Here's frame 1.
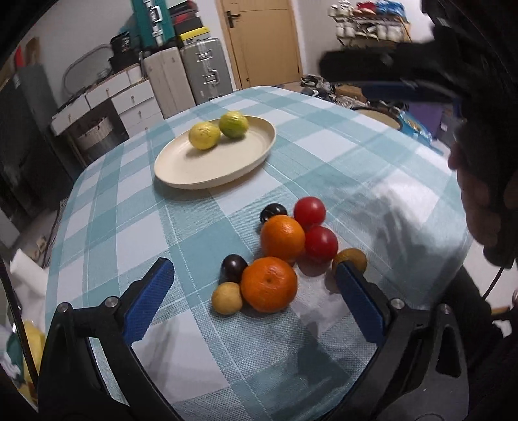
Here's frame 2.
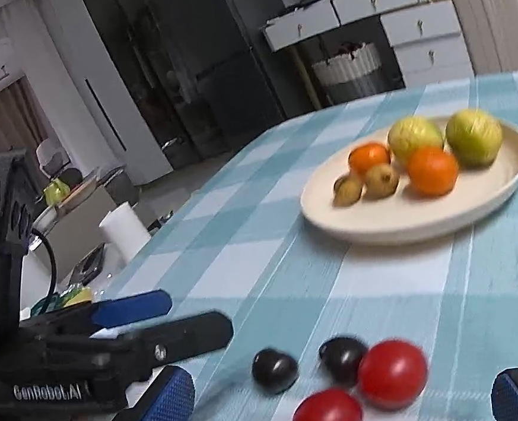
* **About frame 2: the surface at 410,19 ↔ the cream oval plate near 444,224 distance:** 162.7cm
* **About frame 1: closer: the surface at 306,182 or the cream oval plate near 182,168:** The surface at 306,182
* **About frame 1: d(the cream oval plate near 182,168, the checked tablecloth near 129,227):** 12.3cm
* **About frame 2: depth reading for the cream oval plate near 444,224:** 20.2cm
